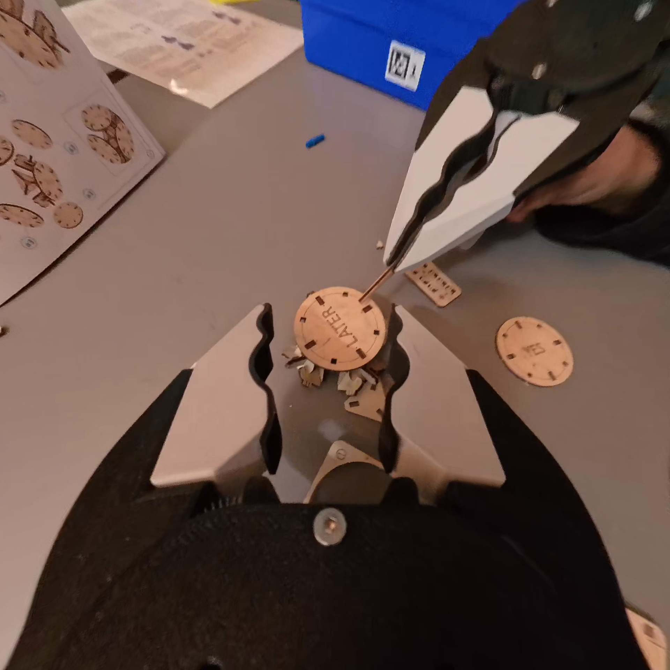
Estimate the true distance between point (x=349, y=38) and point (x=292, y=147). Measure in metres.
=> 0.154
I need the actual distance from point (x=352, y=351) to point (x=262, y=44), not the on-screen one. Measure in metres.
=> 0.452
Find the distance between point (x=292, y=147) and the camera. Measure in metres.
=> 0.281
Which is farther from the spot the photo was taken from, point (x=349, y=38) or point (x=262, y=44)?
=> point (x=262, y=44)
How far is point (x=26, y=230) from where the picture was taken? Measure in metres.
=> 0.184
